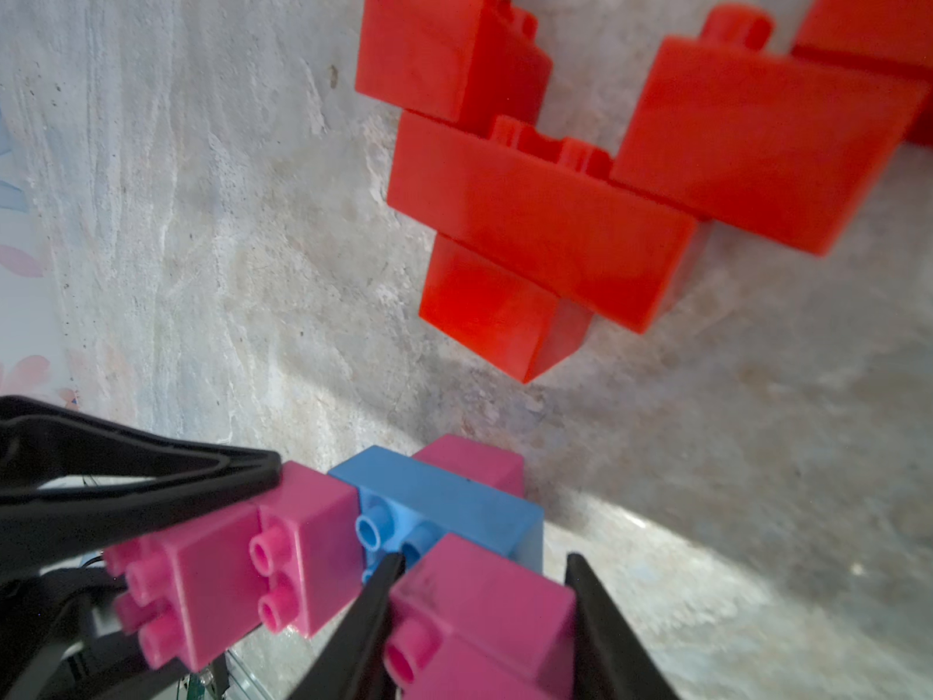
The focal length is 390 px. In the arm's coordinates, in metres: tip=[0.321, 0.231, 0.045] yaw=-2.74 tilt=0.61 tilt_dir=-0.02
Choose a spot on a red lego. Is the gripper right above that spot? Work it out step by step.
Red lego: at (454, 62)
Spot straight below the gripper: (551, 505)
Offset right in the image ≈ -0.009 m
Offset up in the image ≈ 0.104 m
Image right, in the arm's axes = (cos(yaw), sin(yaw)) = (cos(-2.74), sin(-2.74)) = (-0.920, -0.391)
Image up, in the arm's axes = (-sin(yaw), cos(yaw)) = (0.391, -0.920)
Move = offset right × image right + offset up × image up = -0.009 × (-0.920, -0.391) + 0.104 × (0.391, -0.920) = (0.049, -0.092) m
Goal = tip + move = (0.321, 0.231) + (0.049, -0.092) = (0.370, 0.139) m
Distance to move = √(0.049² + (-0.092)²) = 0.104 m
Lined up (within 0.02 m)? 0.104 ≥ 0.02, so no
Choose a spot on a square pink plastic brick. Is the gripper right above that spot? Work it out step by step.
Square pink plastic brick: at (307, 550)
Spot straight below the gripper: (551, 505)
Offset right in the image ≈ -0.040 m
Offset up in the image ≈ 0.004 m
Image right, in the arm's axes = (cos(yaw), sin(yaw)) = (cos(-2.74), sin(-2.74)) = (-0.920, -0.391)
Image up, in the arm's axes = (-sin(yaw), cos(yaw)) = (0.391, -0.920)
Move = offset right × image right + offset up × image up = -0.040 × (-0.920, -0.391) + 0.004 × (0.391, -0.920) = (0.038, 0.012) m
Goal = tip + move = (0.321, 0.231) + (0.038, 0.012) = (0.359, 0.243) m
Distance to move = √(0.038² + 0.012²) = 0.040 m
Lined up (within 0.02 m)? 0.040 ≥ 0.02, so no
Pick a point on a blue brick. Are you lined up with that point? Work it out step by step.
Blue brick: at (419, 501)
Spot straight below the gripper: (551, 505)
Offset right in the image ≈ -0.022 m
Offset up in the image ≈ 0.012 m
Image right, in the arm's axes = (cos(yaw), sin(yaw)) = (cos(-2.74), sin(-2.74)) = (-0.920, -0.391)
Image up, in the arm's axes = (-sin(yaw), cos(yaw)) = (0.391, -0.920)
Move = offset right × image right + offset up × image up = -0.022 × (-0.920, -0.391) + 0.012 × (0.391, -0.920) = (0.025, -0.002) m
Goal = tip + move = (0.321, 0.231) + (0.025, -0.002) = (0.346, 0.229) m
Distance to move = √(0.025² + (-0.002)²) = 0.025 m
Lined up (within 0.02 m)? 0.025 ≥ 0.02, so no
